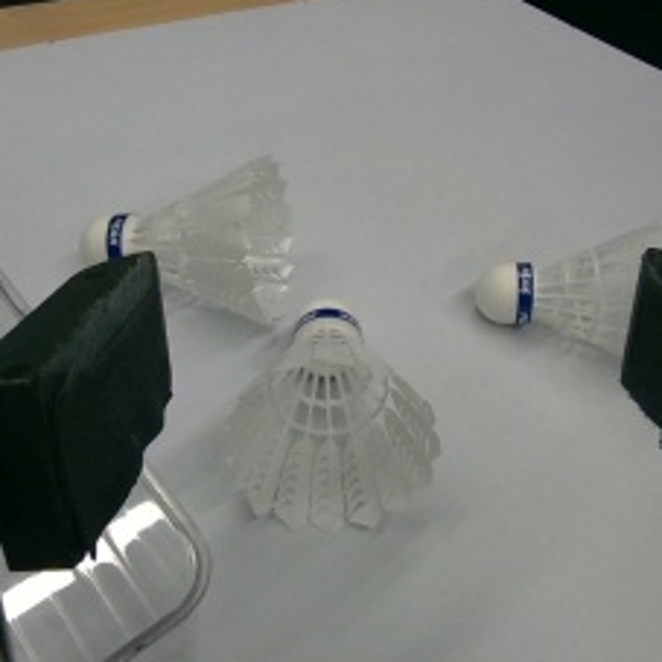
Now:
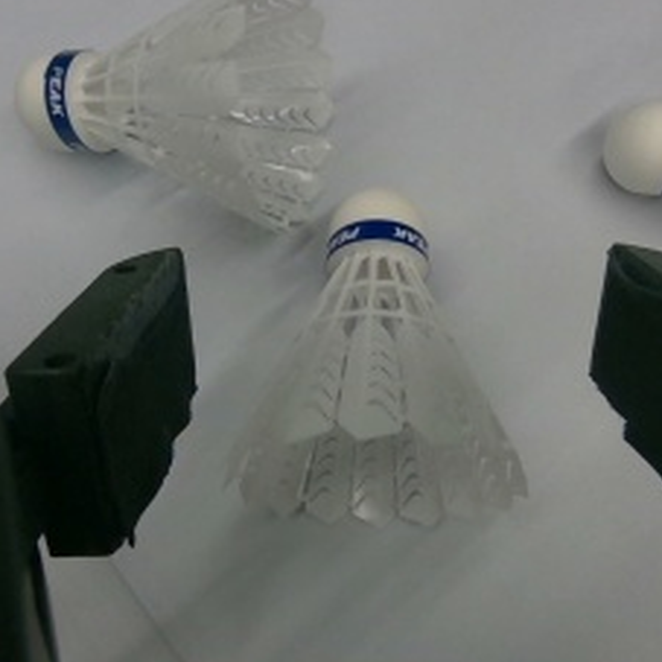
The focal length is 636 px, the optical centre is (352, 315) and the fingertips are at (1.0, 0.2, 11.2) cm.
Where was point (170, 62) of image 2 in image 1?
[194, 228]
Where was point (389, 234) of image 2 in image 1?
[337, 316]
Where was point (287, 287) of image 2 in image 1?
[260, 370]
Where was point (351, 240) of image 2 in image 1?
[310, 320]
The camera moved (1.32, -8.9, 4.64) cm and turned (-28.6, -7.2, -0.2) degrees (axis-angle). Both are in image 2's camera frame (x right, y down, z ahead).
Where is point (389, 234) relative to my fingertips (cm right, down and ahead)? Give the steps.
In image 1: (337, 316)
Lens distortion: small
With the camera's turn undone = (337, 316) rotated by (28.6, 7.2, 0.2) degrees = (423, -32)
Shift in y = -32 − 234 = -266 px
Pixels from centre = -32 − 315 = -347 px
Depth = (focal length × move down − pixels from centre × move ahead) ÷ shift = (636 × (-8.9) − (-347) × 4.64) ÷ (-266) = (-5660.4 − (-1610.08)) ÷ (-266) = -4050.32 ÷ (-266) = 15.2 cm
Right of the camera = (x − centre x) × depth ÷ focal length = (389 − 352) × 15.2 ÷ 636 = 0.9 cm
Down from the camera = (y − centre y) × depth ÷ focal length = (234 − 315) × 15.2 ÷ 636 = -1.9 cm
From the fingertips = (right, down, depth) − fingertips = (0.9, -1.9, 15.2) − (1.0, 0.2, 11.2) = (-0.1, -2.1, 4.0) cm
Between the fingers? no
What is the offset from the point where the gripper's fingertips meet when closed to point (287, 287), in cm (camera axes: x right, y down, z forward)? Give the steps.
In image 1: (260, 370)
Lens distortion: small
With the camera's turn undone = (260, 370) rotated by (28.6, 7.2, 0.2) degrees = (338, 37)
Shift in y = 37 − 287 = -250 px
Pixels from centre = 37 − 315 = -278 px
Depth = (focal length × move down − pixels from centre × move ahead) ÷ shift = (636 × (-8.9) − (-278) × 4.64) ÷ (-250) = (-5660.4 − (-1289.92)) ÷ (-250) = -4370.48 ÷ (-250) = 17.5 cm
Right of the camera = (x − centre x) × depth ÷ focal length = (287 − 352) × 17.5 ÷ 636 = -1.8 cm
Down from the camera = (y − centre y) × depth ÷ focal length = (287 − 315) × 17.5 ÷ 636 = -0.8 cm
From the fingertips = (right, down, depth) − fingertips = (-1.8, -0.8, 17.5) − (1.0, 0.2, 11.2) = (-2.8, -1.0, 6.3) cm
Between the fingers? no
